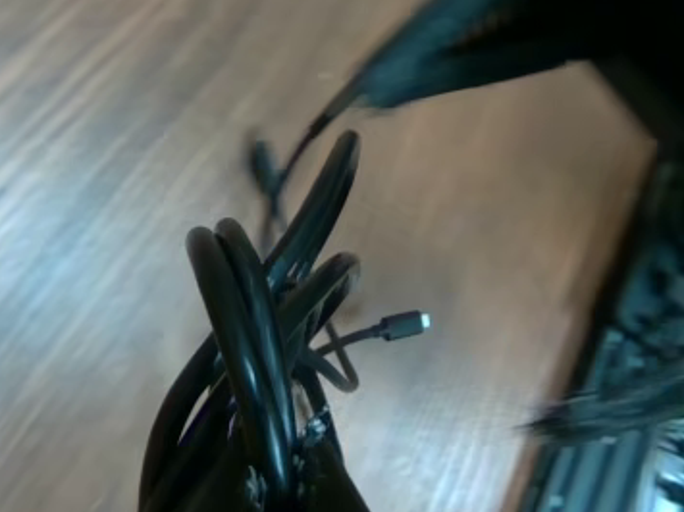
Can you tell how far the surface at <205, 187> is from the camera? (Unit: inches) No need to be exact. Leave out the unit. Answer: 13
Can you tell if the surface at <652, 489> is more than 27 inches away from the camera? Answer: Nope
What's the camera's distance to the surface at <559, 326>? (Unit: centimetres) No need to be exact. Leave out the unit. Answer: 41
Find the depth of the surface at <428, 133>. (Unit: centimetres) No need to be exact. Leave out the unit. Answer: 39
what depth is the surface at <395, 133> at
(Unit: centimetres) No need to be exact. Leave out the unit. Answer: 38
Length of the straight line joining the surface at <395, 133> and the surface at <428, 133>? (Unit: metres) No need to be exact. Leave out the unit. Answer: 0.02
